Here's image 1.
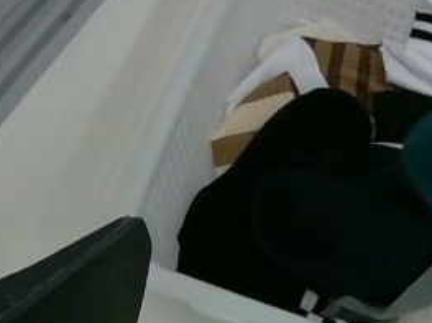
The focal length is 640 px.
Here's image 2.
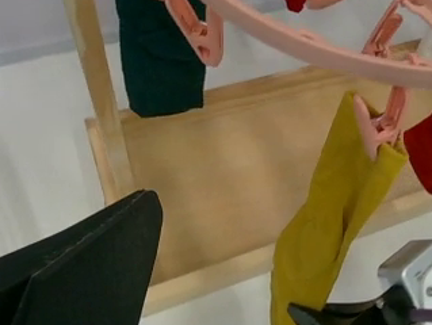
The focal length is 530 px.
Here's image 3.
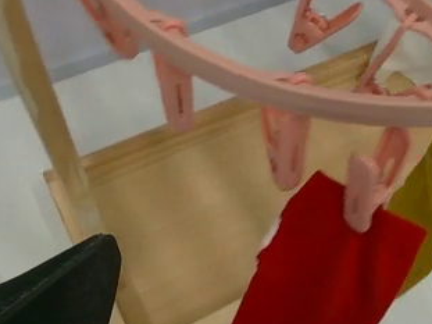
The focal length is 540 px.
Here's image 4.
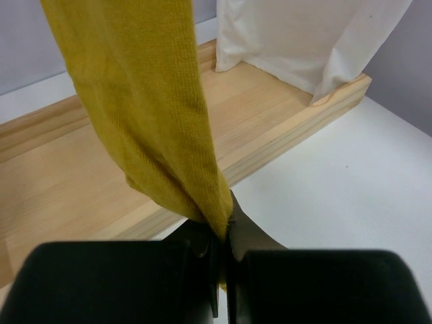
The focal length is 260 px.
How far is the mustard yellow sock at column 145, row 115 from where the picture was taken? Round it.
~0.08 meters
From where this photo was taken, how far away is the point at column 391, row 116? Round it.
~0.42 meters
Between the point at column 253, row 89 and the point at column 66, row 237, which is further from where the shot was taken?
the point at column 253, row 89
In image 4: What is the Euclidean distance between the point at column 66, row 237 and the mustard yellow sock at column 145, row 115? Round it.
~0.29 meters
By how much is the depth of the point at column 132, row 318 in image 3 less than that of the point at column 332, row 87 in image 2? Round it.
0.18 meters
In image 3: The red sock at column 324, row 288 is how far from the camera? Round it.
~0.26 meters
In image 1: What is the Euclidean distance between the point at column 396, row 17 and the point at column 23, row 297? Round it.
~0.51 meters
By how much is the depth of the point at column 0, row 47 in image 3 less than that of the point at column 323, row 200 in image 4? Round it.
0.07 meters
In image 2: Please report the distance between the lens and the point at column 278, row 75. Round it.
~0.70 meters
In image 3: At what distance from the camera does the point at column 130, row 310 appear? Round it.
~0.57 meters
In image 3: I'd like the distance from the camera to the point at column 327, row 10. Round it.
~0.81 meters
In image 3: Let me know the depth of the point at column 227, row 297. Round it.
~0.58 meters
